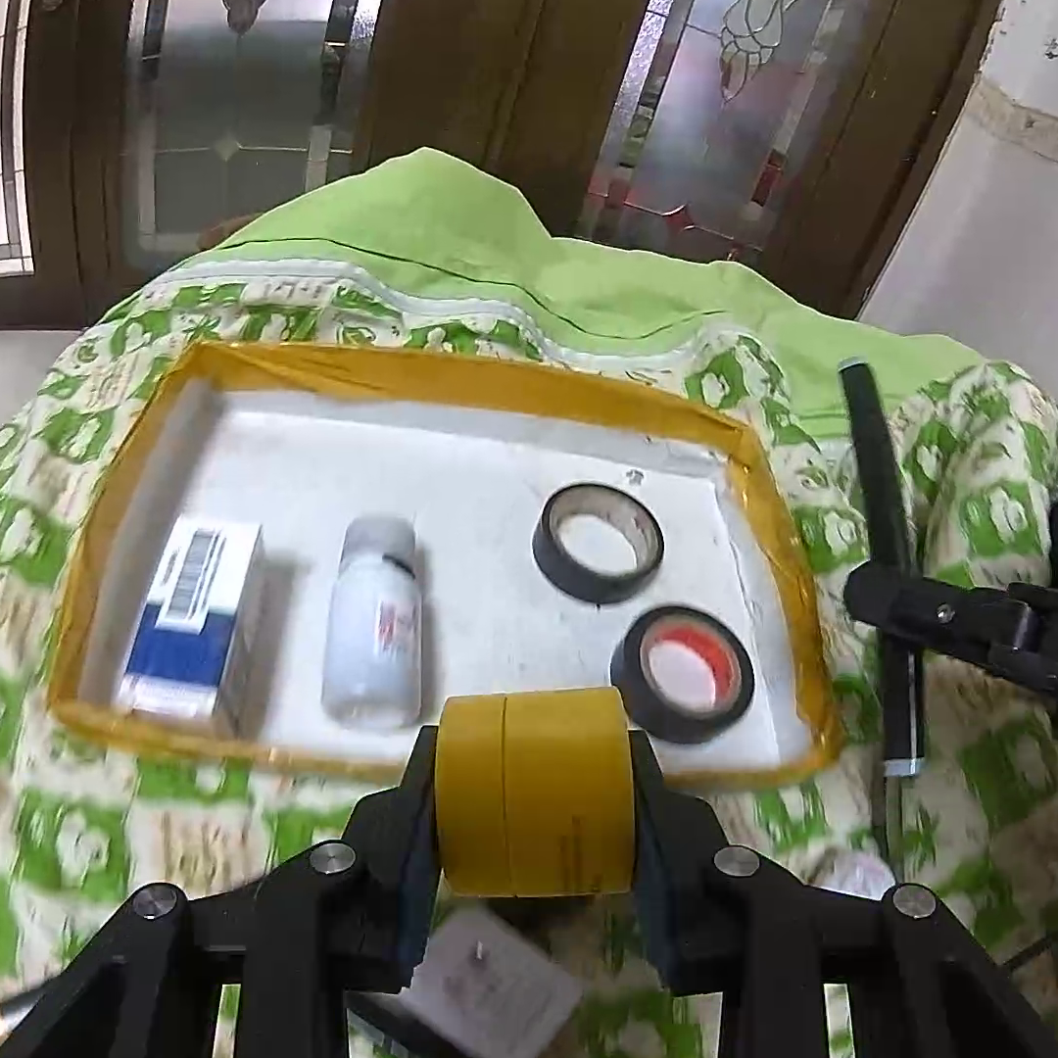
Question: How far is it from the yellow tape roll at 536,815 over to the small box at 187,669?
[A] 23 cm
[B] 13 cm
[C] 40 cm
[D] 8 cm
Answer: B

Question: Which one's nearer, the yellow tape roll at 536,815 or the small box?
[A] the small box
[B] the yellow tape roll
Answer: B

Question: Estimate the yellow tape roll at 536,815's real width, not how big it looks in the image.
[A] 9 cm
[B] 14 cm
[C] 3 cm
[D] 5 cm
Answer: C

